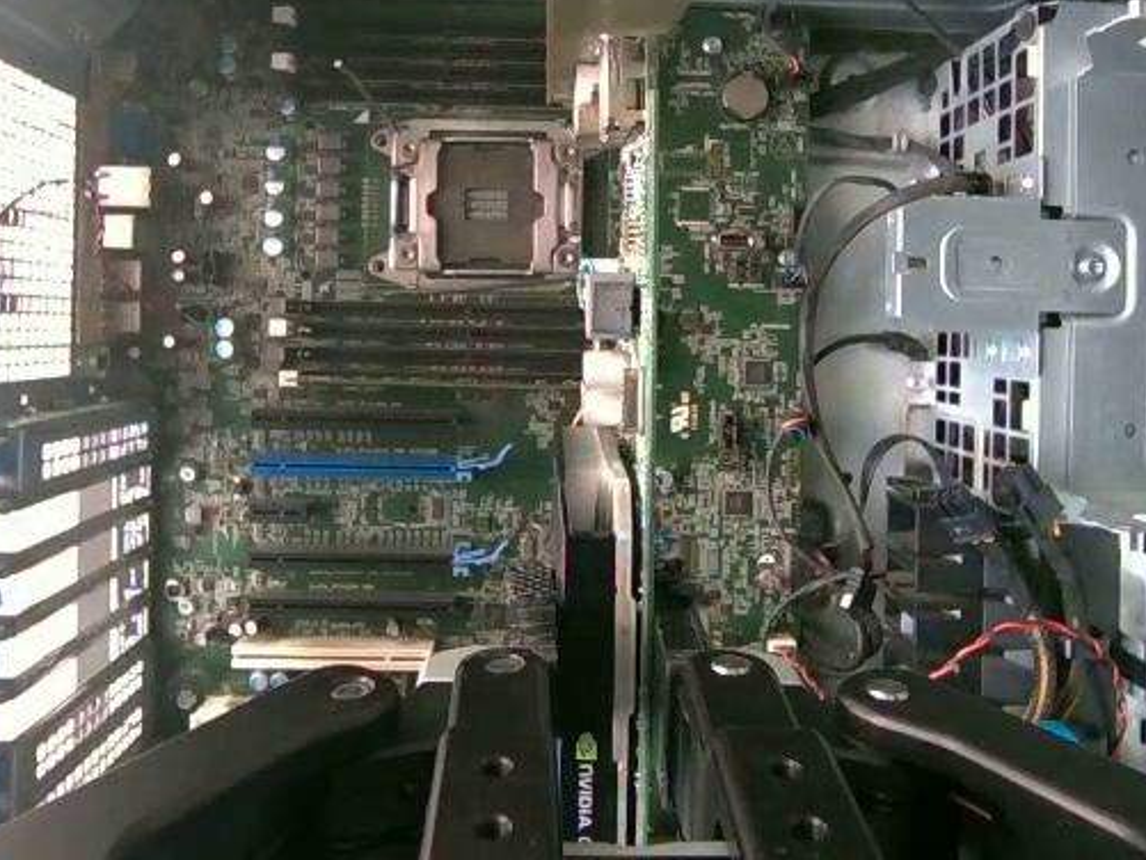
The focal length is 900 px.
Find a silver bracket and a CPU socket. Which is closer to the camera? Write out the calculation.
Silver bracket: pixel (977, 264), depth ≈ 32.4 cm
CPU socket: pixel (483, 190), depth ≈ 39.8 cm
Comparison: 32.4 < 39.8
Closer: silver bracket
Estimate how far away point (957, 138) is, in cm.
39.5
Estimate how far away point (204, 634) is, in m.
0.39
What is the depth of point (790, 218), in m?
0.40
